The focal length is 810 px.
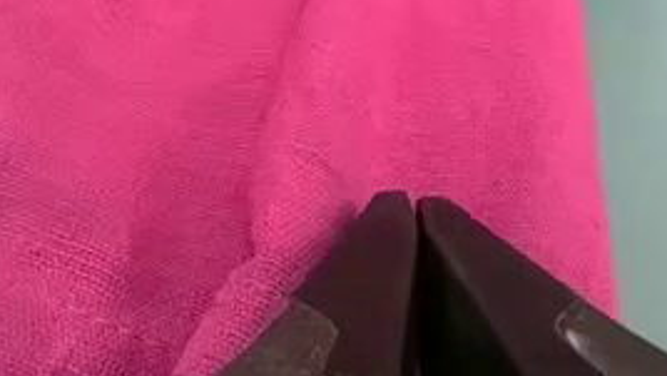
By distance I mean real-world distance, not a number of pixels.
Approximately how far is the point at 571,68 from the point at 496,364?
0.072 m

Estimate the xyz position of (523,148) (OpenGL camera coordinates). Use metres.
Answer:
(0.028, 0.006, -0.121)

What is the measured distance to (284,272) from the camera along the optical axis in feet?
0.362

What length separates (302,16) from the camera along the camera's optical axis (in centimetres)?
13.9

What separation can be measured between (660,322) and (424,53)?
6.3 cm

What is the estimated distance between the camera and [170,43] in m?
0.134

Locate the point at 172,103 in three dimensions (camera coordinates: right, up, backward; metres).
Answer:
(-0.026, 0.014, -0.129)

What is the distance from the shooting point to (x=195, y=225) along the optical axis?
121 millimetres

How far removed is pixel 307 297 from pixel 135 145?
57 millimetres

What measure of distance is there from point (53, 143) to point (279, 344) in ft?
0.218

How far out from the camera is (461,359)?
82 mm

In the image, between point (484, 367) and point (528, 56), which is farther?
point (528, 56)

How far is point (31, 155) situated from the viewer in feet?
0.386

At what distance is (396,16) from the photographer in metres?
0.137

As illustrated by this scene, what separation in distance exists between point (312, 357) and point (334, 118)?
0.062 m

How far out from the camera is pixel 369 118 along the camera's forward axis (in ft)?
0.409

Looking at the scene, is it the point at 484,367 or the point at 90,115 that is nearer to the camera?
the point at 484,367

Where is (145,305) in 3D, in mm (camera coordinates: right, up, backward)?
(-26, -16, -115)

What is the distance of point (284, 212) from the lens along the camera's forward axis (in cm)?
11.6

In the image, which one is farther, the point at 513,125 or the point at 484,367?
the point at 513,125
